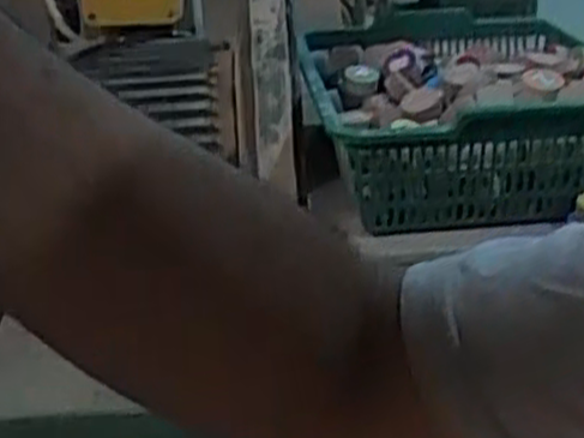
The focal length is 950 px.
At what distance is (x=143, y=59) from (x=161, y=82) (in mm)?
37

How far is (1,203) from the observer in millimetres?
245

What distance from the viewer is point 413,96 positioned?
697mm

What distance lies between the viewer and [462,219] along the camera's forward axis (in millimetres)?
616

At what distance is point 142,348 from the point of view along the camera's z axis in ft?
0.96

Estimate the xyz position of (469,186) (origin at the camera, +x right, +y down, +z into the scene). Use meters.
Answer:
(0.113, -0.021, 0.605)

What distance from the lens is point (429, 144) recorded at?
580 millimetres

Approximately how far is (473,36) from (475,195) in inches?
12.16

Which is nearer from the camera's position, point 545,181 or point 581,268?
point 581,268

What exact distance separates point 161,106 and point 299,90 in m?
0.13

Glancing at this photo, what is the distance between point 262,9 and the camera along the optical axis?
0.69m

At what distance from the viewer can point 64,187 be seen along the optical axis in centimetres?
25.4

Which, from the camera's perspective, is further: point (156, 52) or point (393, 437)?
point (156, 52)

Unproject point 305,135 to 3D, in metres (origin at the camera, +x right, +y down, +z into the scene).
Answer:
(0.010, -0.061, 0.692)

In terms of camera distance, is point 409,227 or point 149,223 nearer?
point 149,223

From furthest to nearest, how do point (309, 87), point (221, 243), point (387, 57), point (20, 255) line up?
point (387, 57)
point (309, 87)
point (221, 243)
point (20, 255)

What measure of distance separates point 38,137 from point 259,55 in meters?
0.45

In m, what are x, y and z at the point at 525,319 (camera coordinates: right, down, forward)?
(0.073, 0.031, 0.297)

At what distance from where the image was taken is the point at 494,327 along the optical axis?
0.984 ft

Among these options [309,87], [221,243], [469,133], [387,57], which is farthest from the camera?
[387,57]

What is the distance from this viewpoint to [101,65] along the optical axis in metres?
0.74

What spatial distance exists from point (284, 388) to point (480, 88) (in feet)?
1.36

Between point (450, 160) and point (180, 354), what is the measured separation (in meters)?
0.33
